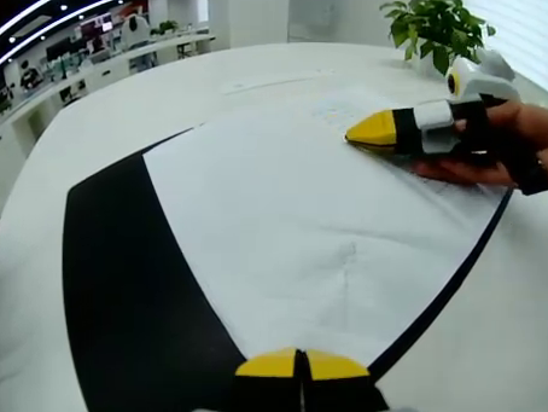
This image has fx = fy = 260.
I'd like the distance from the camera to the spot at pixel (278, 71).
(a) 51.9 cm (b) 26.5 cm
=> a
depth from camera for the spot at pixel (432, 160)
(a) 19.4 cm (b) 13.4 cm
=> a
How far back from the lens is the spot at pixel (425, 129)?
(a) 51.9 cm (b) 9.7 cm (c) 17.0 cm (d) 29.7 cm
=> c
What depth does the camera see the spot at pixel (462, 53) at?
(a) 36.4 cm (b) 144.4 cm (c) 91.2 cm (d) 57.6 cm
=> d
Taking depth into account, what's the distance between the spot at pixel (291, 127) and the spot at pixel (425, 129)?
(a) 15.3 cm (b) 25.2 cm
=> a
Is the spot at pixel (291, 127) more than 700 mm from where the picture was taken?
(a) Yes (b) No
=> b
